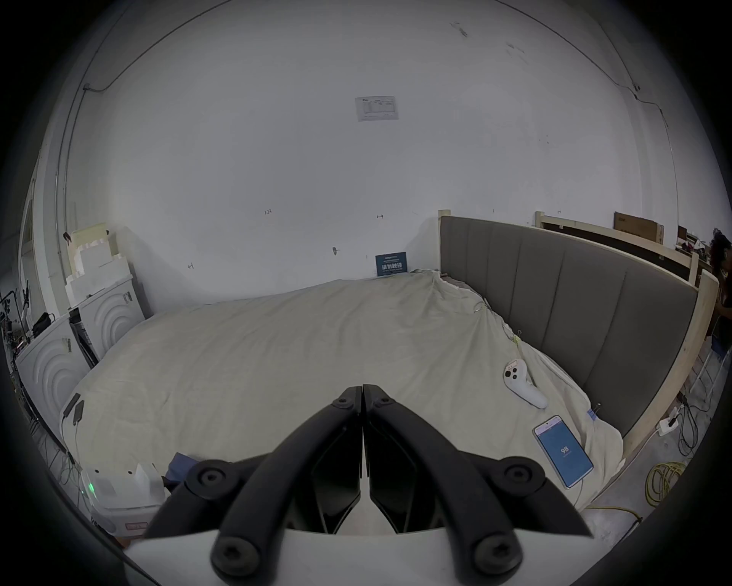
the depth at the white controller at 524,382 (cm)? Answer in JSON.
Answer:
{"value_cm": 34.8}
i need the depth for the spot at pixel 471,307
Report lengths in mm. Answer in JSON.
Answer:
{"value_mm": 682}
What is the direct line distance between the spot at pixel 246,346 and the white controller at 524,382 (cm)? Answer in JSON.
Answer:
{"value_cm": 80.1}
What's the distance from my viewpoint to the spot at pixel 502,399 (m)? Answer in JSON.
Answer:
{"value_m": 0.360}
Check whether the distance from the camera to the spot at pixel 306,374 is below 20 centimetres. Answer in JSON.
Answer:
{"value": false}
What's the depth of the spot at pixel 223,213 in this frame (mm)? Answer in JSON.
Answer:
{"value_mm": 1036}
